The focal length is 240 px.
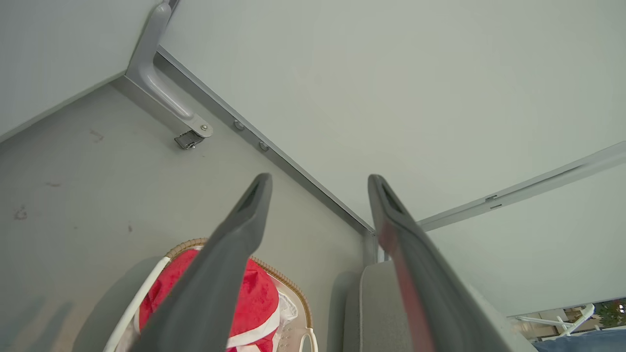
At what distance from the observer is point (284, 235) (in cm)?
68.6

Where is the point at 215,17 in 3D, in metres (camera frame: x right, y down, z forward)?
(-0.210, -0.324, 0.504)

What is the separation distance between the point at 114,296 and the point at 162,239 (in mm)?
116

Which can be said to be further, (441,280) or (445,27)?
(445,27)

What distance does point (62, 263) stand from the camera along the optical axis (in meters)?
0.340

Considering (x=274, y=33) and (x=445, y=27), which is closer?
(x=445, y=27)

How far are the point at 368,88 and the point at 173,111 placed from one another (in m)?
0.446

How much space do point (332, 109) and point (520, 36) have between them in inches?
15.85

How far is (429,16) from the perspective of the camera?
0.447m

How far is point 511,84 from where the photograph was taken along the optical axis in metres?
0.500

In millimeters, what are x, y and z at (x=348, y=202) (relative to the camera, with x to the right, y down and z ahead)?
(126, 122, 834)

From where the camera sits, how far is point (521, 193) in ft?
2.317

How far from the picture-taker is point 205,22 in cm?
51.4

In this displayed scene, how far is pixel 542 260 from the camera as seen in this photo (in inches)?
35.13

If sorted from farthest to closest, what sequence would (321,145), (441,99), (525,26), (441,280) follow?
(321,145)
(441,99)
(525,26)
(441,280)

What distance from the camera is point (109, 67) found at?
0.411 m

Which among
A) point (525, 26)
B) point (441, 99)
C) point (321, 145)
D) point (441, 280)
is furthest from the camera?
point (321, 145)

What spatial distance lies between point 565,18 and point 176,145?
2.749ft

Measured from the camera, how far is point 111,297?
14.33 inches

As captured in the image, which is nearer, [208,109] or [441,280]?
[441,280]

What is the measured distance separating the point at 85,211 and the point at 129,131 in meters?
0.190

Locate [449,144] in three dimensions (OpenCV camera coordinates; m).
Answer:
(0.363, -0.061, 0.628)

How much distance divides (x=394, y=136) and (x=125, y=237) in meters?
0.634
